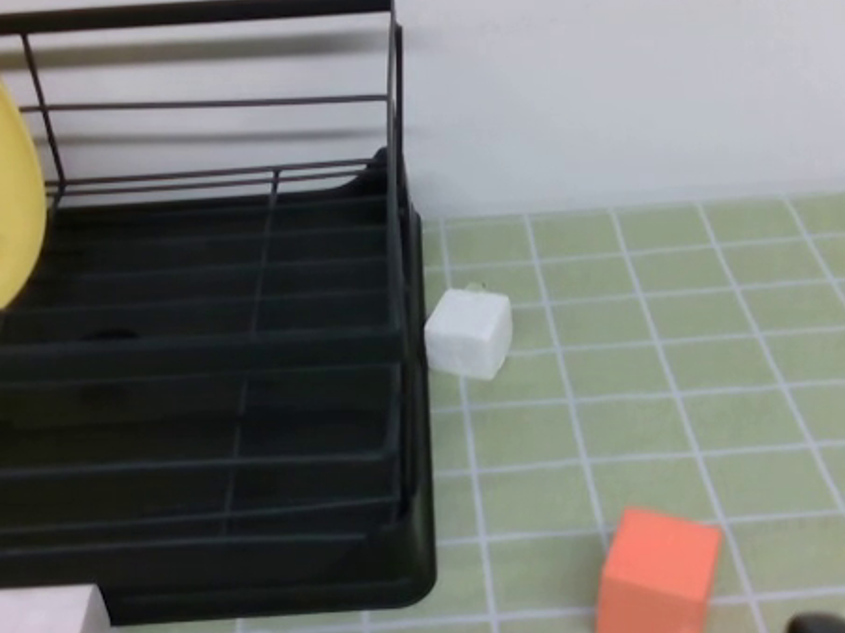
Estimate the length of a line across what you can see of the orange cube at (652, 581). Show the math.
Physical size: about 3.5 cm
Endpoints: (603, 571), (707, 594)
Size in pixels = sqrt((707 - 603)^2 + (594 - 571)^2) = 107 px
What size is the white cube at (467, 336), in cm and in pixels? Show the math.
Physical size: about 3.9 cm
Endpoints: (460, 373), (476, 292)
Size in pixels = sqrt((476 - 460)^2 + (373 - 292)^2) = 83 px
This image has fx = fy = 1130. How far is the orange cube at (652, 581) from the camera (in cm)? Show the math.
Distance = focal length * physical size / size in pixels = 1130 * 3.5 / 107 = 37.0 cm
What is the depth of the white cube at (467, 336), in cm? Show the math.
Distance = focal length * physical size / size in pixels = 1130 * 3.9 / 83 = 53.1 cm
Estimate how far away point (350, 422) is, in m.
0.483
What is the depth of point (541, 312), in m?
0.574
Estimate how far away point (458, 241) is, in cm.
62.7
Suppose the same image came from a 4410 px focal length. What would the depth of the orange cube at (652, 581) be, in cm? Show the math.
Distance = focal length * physical size / size in pixels = 4410 * 3.5 / 107 = 144.3 cm
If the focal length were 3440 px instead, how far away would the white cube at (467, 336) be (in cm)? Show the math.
Distance = focal length * physical size / size in pixels = 3440 * 3.9 / 83 = 161.6 cm
